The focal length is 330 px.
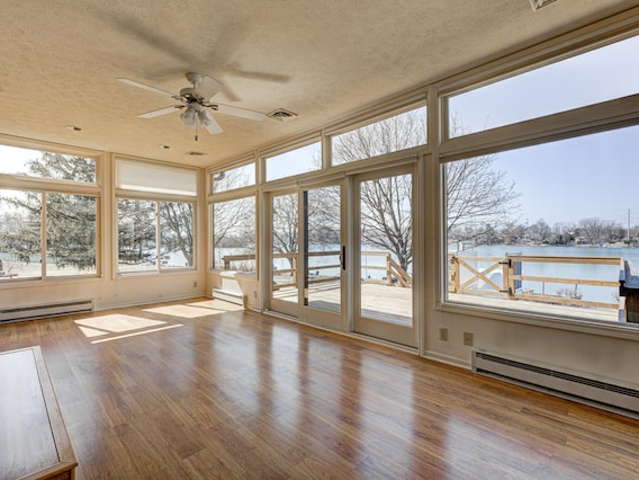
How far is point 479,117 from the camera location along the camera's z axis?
3.26 m

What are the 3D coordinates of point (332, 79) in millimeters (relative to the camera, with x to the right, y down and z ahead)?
(135, -1664, 3392)

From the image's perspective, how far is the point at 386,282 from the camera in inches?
160

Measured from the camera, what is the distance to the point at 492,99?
10.4 feet

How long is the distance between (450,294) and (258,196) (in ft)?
12.2

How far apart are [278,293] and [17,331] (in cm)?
370

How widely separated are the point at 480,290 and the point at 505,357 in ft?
2.16

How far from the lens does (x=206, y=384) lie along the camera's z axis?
9.52ft

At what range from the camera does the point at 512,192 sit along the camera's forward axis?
3.14 m

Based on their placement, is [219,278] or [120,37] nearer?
[120,37]

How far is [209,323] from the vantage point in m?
4.93

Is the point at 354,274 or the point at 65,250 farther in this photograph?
the point at 65,250

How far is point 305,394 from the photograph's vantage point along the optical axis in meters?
2.70

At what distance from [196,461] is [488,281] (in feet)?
9.48

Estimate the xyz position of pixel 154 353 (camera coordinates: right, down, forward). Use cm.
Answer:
(-186, 128, 368)

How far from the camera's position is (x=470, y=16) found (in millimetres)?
2461

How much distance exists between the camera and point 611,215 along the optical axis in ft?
8.59

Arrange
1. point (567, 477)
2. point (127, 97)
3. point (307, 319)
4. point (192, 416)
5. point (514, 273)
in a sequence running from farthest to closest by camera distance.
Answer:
point (307, 319), point (127, 97), point (514, 273), point (192, 416), point (567, 477)

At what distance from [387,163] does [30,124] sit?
492 centimetres

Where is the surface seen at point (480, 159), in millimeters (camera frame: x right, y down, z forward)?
(1618, -805, 3281)

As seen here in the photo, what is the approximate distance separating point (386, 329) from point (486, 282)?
1312mm

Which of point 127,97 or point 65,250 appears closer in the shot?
point 127,97

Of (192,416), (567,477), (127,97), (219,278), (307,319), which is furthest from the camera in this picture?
(219,278)
